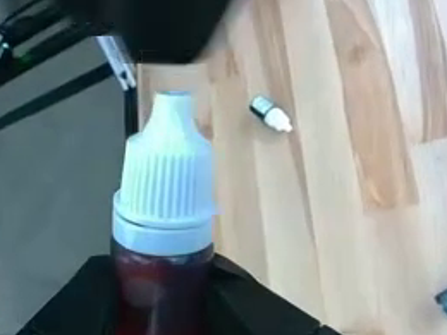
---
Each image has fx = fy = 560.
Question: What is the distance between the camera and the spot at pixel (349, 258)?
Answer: Roughly 48.9 cm.

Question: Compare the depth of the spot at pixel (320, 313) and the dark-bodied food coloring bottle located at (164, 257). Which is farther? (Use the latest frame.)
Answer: The spot at pixel (320, 313).

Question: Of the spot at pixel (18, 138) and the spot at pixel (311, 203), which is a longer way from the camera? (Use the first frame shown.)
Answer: The spot at pixel (18, 138).

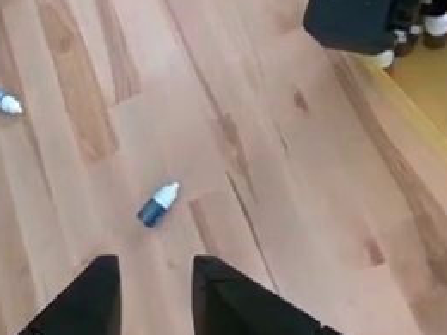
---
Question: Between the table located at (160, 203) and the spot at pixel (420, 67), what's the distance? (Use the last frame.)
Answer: Roughly 24.4 cm.

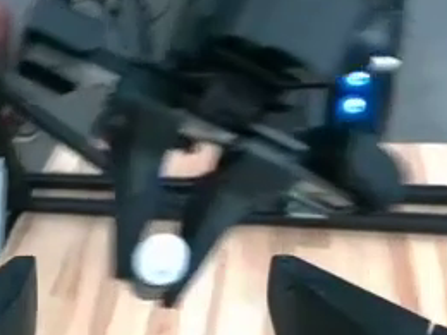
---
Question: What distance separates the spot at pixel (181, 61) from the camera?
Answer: Roughly 24.4 cm.

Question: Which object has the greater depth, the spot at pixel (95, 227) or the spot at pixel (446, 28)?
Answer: The spot at pixel (446, 28).

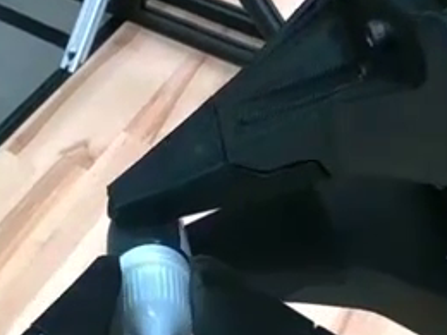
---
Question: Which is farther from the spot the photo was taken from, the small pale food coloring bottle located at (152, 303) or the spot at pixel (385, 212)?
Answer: The spot at pixel (385, 212).

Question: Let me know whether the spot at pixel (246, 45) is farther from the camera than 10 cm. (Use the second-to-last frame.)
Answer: Yes.

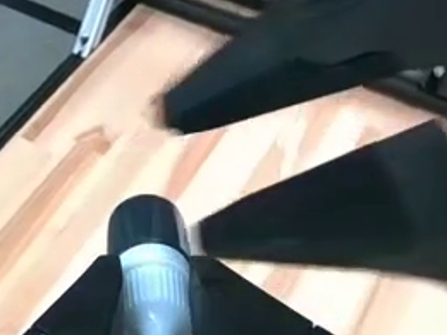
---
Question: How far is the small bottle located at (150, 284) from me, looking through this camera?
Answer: Roughly 10.5 cm.

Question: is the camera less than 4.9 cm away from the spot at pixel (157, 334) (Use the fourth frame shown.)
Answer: No.

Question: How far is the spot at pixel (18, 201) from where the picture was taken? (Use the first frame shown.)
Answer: Roughly 204.3 cm.

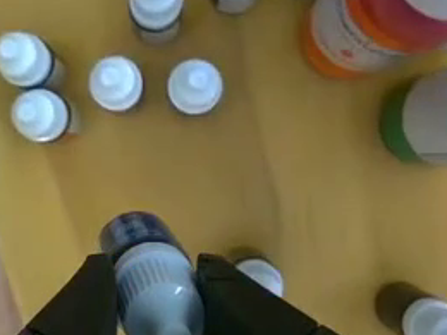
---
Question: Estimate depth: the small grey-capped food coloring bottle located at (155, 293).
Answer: Roughly 9.3 cm.

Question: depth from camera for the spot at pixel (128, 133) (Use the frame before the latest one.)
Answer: Roughly 57.7 cm.

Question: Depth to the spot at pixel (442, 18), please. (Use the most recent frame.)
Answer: Roughly 14.3 cm.

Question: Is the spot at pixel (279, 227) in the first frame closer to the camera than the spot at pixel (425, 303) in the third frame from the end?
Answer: No.

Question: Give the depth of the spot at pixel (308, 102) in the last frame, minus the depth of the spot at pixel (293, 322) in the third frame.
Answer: 12.0 cm.

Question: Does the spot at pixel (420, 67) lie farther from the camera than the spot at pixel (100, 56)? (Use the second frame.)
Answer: No.

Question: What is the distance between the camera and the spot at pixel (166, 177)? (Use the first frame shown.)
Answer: Roughly 8.8 cm.

